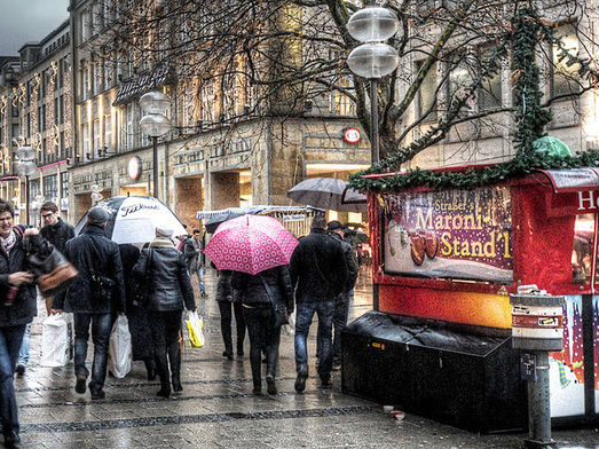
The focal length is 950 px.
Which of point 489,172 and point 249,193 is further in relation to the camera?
point 249,193

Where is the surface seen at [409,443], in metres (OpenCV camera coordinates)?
(0.87, 1.74, 7.55)

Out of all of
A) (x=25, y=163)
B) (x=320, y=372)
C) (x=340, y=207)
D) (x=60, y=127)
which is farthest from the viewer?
(x=60, y=127)

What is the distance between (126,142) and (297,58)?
22.2 m

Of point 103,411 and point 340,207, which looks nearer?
point 103,411

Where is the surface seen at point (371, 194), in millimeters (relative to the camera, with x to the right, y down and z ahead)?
(756, -320, 10051)

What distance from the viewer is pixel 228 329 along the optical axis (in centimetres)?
1273

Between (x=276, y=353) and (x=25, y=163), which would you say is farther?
(x=25, y=163)

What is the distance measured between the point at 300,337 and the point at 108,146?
45092 mm

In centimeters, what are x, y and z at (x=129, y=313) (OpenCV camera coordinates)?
(-181, 95, 999)

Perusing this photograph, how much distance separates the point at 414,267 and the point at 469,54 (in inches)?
335

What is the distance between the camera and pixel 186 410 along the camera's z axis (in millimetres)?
8847

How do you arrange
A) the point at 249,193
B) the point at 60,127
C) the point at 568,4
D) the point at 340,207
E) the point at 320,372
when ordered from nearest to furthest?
the point at 320,372, the point at 340,207, the point at 568,4, the point at 249,193, the point at 60,127

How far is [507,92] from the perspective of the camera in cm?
2757

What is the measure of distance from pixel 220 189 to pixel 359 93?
2335cm

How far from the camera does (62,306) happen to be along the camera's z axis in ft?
32.2

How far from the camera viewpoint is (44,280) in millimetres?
7253

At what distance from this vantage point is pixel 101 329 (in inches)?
378

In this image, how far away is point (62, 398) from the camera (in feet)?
31.1

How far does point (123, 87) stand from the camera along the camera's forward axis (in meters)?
50.6

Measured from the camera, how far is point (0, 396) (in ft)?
23.3

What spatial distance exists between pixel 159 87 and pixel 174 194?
724 cm

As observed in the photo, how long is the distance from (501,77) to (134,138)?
26.7 metres
